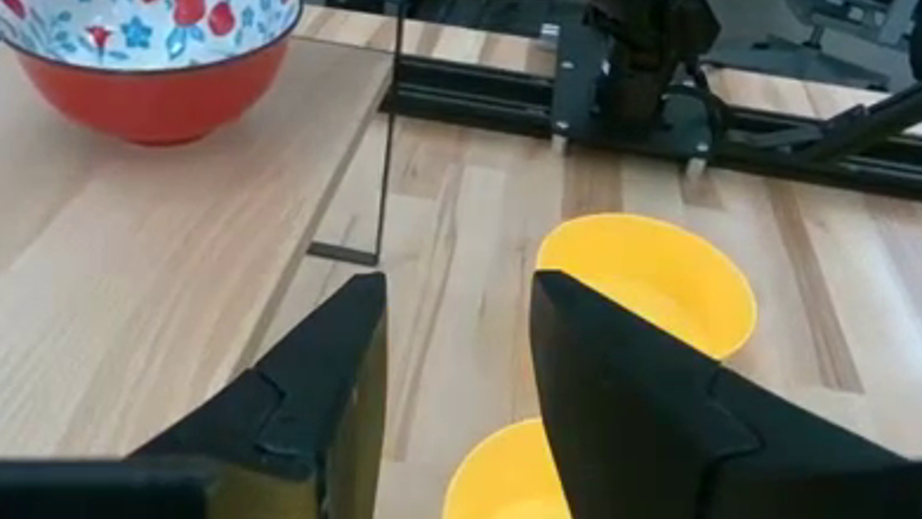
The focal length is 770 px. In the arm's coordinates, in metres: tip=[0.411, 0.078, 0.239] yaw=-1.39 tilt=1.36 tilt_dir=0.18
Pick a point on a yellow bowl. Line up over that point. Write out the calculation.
Yellow bowl: at (652, 265)
Spot straight below the gripper: below the picture
Gap right in the picture: about 0.146 m
Gap up in the picture: about 0.288 m
Picture right, in the arm's axes = (cos(yaw), sin(yaw)) = (cos(-1.39), sin(-1.39)) = (0.180, -0.984)
Picture up, in the arm's axes = (-sin(yaw), cos(yaw)) = (0.984, 0.180)
Move = gap right * picture right + gap up * picture up = 0.146 * (0.180, -0.984) + 0.288 * (0.984, 0.180) = (0.310, -0.092) m
New position = tip + move = (0.411, 0.078) + (0.310, -0.092) = (0.721, -0.014) m
Length of the move = sqrt(0.310^2 + (-0.092)^2) = 0.323 m
Lined up before the move (within 0.02 m)? 0.323 >= 0.02, so no
